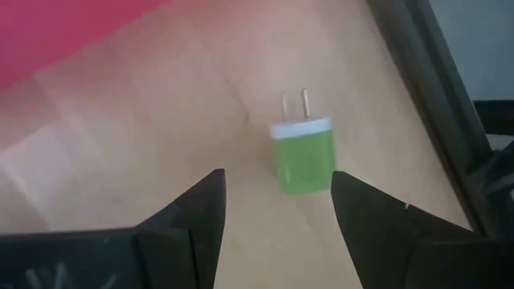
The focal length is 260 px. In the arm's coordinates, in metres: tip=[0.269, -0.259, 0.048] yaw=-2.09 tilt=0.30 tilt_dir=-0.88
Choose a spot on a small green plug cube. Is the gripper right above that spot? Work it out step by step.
Small green plug cube: pixel (303, 156)
Where the gripper would land: (262, 163)
Offset right in the picture ~ 0.018 m
Offset up in the picture ~ 0.009 m
Picture right, in the arm's axes = (cos(yaw), sin(yaw)) = (cos(-2.09), sin(-2.09)) = (-0.496, -0.868)
Picture up, in the arm's axes = (-sin(yaw), cos(yaw)) = (0.868, -0.496)
Move = offset right * picture right + offset up * picture up = 0.018 * (-0.496, -0.868) + 0.009 * (0.868, -0.496) = (-0.001, -0.020) m
Goal = tip + move = (0.269, -0.259) + (-0.001, -0.020) = (0.268, -0.279) m
Distance to move = sqrt((-0.001)**2 + (-0.020)**2) = 0.02002 m
Lined up (within 0.02 m)? 0.02002 >= 0.02, so no
